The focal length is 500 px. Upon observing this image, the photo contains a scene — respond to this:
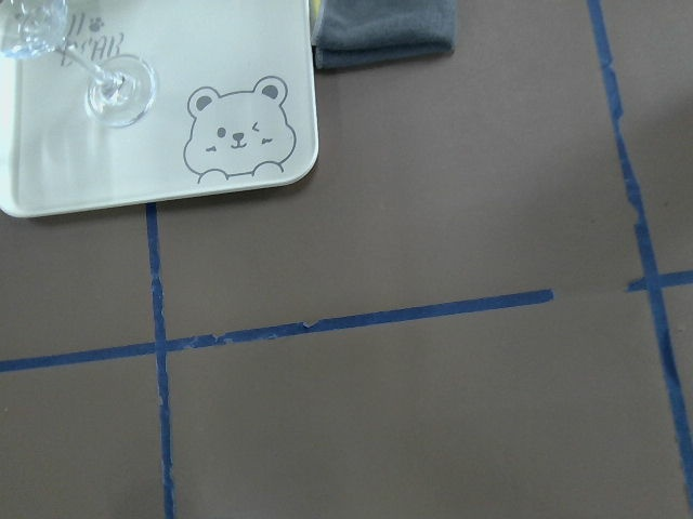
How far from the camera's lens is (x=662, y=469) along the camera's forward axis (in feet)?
1.167

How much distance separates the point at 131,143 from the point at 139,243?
3.72 inches

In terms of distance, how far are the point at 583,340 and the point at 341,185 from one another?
0.225 m

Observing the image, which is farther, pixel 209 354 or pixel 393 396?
pixel 209 354

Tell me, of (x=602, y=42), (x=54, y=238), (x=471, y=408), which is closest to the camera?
(x=471, y=408)

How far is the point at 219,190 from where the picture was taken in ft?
1.408

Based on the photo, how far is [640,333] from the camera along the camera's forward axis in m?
0.371

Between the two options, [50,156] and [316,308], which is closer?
[316,308]

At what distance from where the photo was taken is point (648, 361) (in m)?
0.368

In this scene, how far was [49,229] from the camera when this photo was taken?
1.508 ft

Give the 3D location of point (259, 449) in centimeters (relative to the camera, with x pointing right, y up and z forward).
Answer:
(-7.1, -15.4, 40.1)

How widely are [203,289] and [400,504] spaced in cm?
23.4

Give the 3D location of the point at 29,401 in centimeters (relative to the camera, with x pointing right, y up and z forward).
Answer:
(-27.9, -12.6, 43.8)

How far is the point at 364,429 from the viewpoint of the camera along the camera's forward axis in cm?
39.1

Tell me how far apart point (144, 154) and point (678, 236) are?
44.7 centimetres

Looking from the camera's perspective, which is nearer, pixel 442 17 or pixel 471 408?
pixel 471 408

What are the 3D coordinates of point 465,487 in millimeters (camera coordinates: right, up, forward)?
(88, -172, 374)

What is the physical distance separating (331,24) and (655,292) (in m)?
0.335

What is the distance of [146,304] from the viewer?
43.4 cm

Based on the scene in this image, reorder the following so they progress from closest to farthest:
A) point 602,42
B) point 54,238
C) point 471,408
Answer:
point 471,408, point 602,42, point 54,238

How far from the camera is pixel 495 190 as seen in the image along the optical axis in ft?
1.322

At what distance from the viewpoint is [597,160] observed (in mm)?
395

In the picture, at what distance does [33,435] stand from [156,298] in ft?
0.525
